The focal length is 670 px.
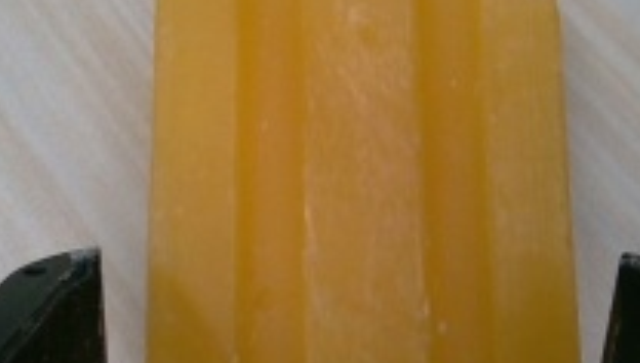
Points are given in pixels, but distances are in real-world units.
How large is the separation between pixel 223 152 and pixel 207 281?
0.071 ft

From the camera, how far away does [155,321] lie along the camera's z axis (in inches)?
4.17

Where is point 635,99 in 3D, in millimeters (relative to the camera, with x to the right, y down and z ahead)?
(69, -18, 152)

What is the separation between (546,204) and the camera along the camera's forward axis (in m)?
0.113

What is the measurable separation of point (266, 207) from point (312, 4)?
0.037 m

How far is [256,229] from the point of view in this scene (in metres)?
0.111

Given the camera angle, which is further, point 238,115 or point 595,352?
point 595,352

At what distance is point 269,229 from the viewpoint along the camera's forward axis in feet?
0.365

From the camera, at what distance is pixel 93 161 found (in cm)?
14.0

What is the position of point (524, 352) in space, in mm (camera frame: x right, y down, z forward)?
(33, 28, 107)

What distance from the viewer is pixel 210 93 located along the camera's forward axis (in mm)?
114

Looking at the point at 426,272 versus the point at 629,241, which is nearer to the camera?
the point at 426,272

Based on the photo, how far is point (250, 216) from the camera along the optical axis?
11.1 cm

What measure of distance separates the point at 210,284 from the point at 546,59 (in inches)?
2.70

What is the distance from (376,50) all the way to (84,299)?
6.4cm

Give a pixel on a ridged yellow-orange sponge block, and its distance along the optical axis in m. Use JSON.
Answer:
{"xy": [361, 223], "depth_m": 0.111}

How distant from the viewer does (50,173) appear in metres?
0.138
